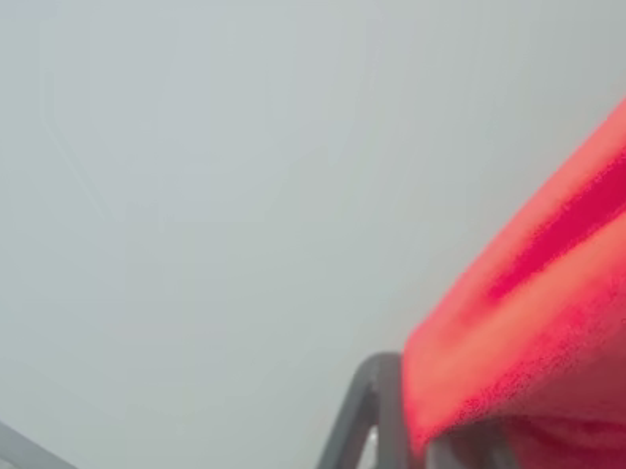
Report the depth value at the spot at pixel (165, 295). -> About 56.9 centimeters
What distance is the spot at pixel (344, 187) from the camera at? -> About 57.2 centimeters
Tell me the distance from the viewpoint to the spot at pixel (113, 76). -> About 51.9 centimeters
